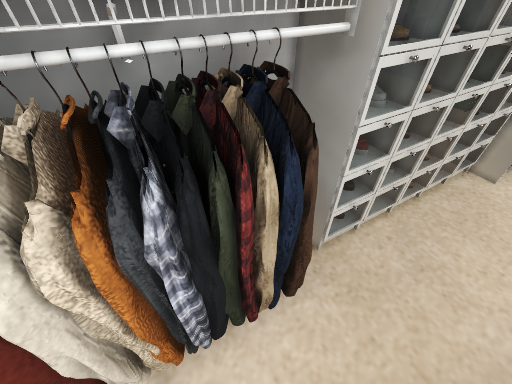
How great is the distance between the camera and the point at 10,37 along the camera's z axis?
1.757ft

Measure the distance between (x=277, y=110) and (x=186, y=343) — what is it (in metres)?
0.698

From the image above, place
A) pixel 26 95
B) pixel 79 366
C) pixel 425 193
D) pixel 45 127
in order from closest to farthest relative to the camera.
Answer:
pixel 45 127
pixel 79 366
pixel 26 95
pixel 425 193

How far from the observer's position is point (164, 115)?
0.460m

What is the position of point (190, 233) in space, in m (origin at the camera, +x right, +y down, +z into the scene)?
(-0.122, 0.077, 0.439)

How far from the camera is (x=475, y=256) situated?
1.202m

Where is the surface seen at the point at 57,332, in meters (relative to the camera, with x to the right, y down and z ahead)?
(-0.351, 0.249, 0.417)

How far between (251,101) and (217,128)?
102 millimetres

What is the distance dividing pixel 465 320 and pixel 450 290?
0.128m

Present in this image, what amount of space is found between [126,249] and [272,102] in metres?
0.415

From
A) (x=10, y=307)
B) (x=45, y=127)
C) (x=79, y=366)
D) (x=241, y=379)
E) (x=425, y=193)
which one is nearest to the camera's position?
(x=10, y=307)

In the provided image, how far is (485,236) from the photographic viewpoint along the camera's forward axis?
129.5 centimetres

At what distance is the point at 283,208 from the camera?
0.541 metres

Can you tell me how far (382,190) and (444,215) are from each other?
0.588m

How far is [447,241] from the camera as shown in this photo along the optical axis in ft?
4.173

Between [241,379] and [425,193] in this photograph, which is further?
[425,193]

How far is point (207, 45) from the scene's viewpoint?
47.0cm

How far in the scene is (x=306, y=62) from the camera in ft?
2.825

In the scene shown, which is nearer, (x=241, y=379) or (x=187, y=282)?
(x=187, y=282)

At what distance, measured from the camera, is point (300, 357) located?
88.7 cm

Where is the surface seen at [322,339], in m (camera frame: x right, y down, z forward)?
(0.262, 0.582, 0.931)

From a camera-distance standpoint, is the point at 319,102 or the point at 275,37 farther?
the point at 319,102

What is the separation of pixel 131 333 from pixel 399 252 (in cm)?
123.5
